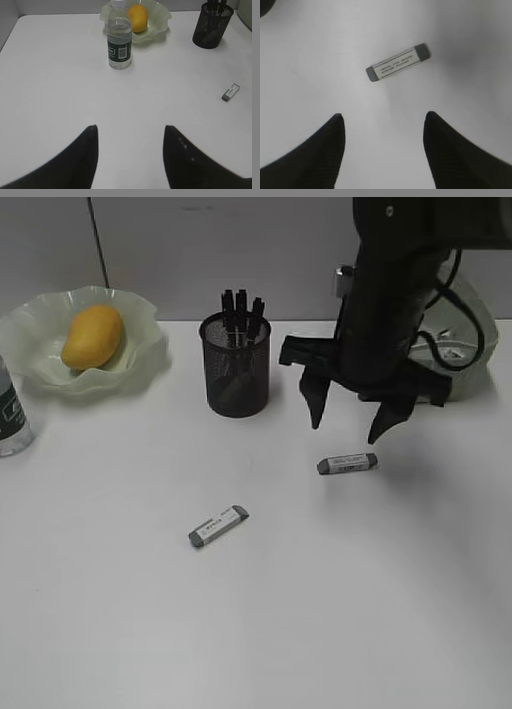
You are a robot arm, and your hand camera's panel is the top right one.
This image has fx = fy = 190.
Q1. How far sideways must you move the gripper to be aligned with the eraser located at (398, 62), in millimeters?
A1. right by 14

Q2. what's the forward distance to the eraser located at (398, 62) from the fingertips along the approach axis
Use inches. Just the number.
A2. 2.9

